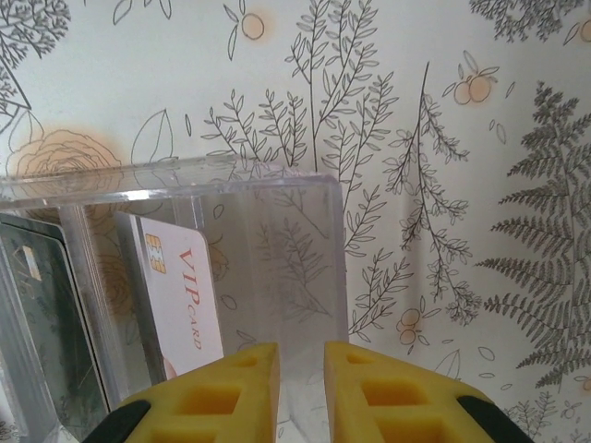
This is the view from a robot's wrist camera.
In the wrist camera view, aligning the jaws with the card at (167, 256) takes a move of 3.8 centimetres to the left and 2.0 centimetres up.
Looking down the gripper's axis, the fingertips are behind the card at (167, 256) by 1.9 centimetres.
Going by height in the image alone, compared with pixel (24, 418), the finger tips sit higher.
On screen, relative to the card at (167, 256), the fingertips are lower.
